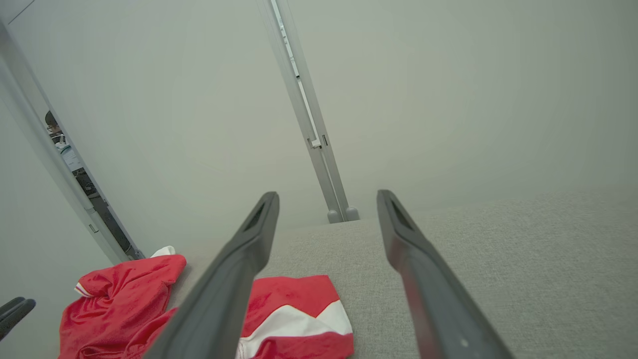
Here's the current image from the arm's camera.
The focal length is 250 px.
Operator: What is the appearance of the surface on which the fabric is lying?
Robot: The fabric is lying on a grey, finely textured surface.
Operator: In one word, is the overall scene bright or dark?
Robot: Bright
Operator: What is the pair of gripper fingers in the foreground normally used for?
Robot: Grasping and holding objects
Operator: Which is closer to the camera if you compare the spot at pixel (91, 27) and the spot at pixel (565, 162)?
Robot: the spot at pixel (565, 162)
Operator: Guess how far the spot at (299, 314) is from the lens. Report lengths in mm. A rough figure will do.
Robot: 237 mm
